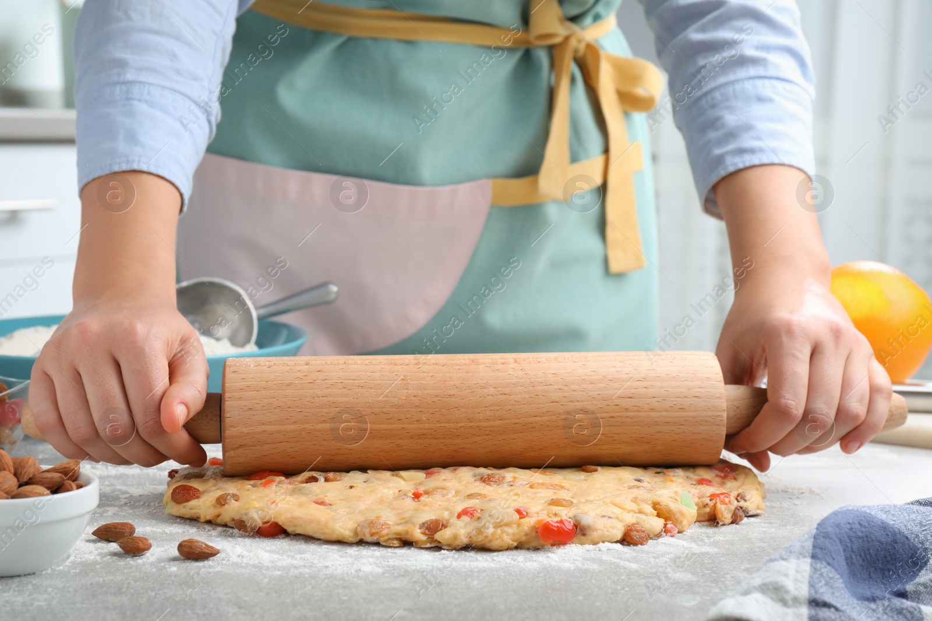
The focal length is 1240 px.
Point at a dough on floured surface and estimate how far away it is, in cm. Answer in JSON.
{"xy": [481, 490], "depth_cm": 60.7}
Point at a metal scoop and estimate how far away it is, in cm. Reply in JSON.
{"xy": [237, 307], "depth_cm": 77.4}
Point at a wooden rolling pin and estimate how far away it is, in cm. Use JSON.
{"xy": [473, 411], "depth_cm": 62.7}
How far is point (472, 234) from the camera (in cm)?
82.3
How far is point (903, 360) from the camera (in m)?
0.782
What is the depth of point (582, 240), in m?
0.846
